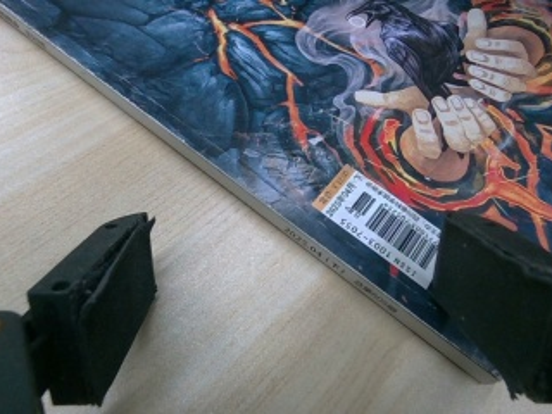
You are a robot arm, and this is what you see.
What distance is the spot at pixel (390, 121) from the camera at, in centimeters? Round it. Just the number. 13
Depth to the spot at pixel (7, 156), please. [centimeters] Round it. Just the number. 12
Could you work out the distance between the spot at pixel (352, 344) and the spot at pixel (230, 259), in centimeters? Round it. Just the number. 4
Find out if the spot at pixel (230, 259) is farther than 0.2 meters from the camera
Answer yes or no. No
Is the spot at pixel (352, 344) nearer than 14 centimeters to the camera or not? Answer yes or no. Yes
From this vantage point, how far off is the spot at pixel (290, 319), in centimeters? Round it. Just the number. 10
